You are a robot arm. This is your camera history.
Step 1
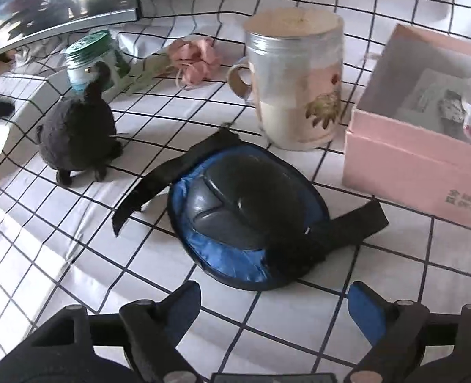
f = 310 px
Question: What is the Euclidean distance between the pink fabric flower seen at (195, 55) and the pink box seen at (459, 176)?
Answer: Measured point to point, the pink fabric flower seen at (195, 55) and the pink box seen at (459, 176) are 31.1 centimeters apart.

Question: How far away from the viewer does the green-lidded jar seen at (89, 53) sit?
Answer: The green-lidded jar seen at (89, 53) appears at a camera distance of 32.8 centimeters.

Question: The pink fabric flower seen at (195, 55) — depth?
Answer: In camera coordinates, the pink fabric flower seen at (195, 55) has a depth of 35.1 centimeters.

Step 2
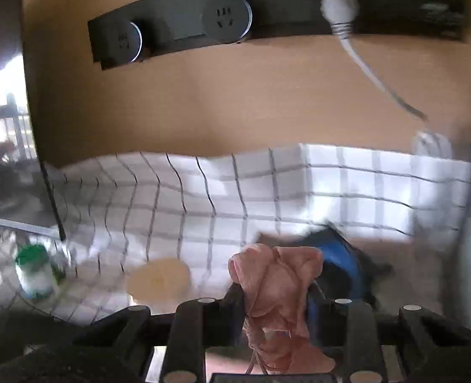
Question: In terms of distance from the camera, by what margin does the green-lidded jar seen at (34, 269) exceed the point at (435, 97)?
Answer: From the viewpoint, the green-lidded jar seen at (34, 269) is farther than the point at (435, 97) by approximately 11.6 centimeters.

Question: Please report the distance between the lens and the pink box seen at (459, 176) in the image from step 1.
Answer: Along the camera's viewing axis, the pink box seen at (459, 176) in the image from step 1 is 15.8 centimeters out.

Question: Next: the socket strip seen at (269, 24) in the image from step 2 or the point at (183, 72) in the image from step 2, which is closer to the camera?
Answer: Of the socket strip seen at (269, 24) in the image from step 2 and the point at (183, 72) in the image from step 2, the lower depth value goes to the socket strip seen at (269, 24) in the image from step 2.

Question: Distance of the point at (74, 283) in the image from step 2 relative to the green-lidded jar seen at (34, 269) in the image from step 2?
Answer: The green-lidded jar seen at (34, 269) in the image from step 2 and the point at (74, 283) in the image from step 2 are 7.2 centimeters apart.

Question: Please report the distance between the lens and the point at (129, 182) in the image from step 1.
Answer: From the lens, the point at (129, 182) in the image from step 1 is about 26.6 centimeters away.

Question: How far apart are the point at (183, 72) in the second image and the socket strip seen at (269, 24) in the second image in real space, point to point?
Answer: The point at (183, 72) in the second image and the socket strip seen at (269, 24) in the second image are 13.6 centimeters apart.

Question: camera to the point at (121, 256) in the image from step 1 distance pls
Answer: From the lens, the point at (121, 256) in the image from step 1 is about 21.6 centimeters away.

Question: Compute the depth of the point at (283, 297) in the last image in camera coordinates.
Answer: The distance between the lens and the point at (283, 297) in the last image is 11.4 centimeters.

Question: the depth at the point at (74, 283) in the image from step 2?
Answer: The point at (74, 283) in the image from step 2 sits 43.7 centimeters from the camera.

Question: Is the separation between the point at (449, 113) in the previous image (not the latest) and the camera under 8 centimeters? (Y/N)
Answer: N.

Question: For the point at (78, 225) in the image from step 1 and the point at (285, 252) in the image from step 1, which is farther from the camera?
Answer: When the point at (78, 225) in the image from step 1 and the point at (285, 252) in the image from step 1 are compared by camera distance, the farther is the point at (78, 225) in the image from step 1.

